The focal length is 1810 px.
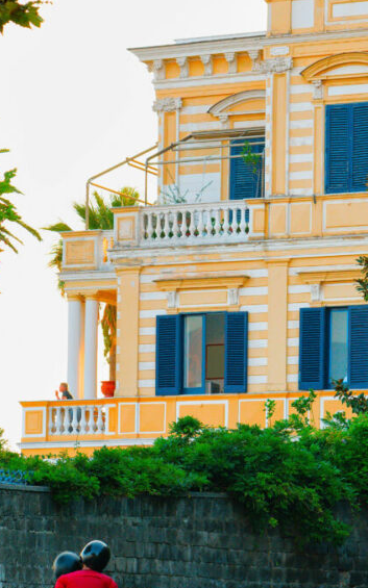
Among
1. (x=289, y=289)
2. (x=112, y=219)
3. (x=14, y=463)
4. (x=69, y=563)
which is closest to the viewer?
(x=69, y=563)

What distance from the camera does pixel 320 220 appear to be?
3784cm

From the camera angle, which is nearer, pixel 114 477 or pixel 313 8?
pixel 114 477

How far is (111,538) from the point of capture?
26.6m

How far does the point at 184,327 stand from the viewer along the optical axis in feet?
129

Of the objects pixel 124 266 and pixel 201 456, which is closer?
pixel 201 456

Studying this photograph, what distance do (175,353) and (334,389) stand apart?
4.22 metres

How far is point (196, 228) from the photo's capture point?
3938 centimetres

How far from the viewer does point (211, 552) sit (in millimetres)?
28492

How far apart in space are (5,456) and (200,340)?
538 inches

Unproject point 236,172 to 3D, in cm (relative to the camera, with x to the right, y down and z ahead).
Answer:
(120, -280, 4156)

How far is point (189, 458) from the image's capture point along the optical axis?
2888 cm

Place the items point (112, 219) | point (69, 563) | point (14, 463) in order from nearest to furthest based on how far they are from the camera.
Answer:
point (69, 563) → point (14, 463) → point (112, 219)

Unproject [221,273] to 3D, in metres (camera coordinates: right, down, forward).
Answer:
(0.80, -0.45, 38.91)

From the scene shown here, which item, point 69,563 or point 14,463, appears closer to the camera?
point 69,563

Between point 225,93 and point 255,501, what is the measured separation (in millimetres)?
15189

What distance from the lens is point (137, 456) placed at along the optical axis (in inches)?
1101

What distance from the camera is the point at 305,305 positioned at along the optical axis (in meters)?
37.9

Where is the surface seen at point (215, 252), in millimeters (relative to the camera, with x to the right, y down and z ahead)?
(671, -895, 38925)

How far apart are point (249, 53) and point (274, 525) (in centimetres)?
1510

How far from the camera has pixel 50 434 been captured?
38105mm

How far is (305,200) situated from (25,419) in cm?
750

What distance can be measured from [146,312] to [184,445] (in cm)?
1034
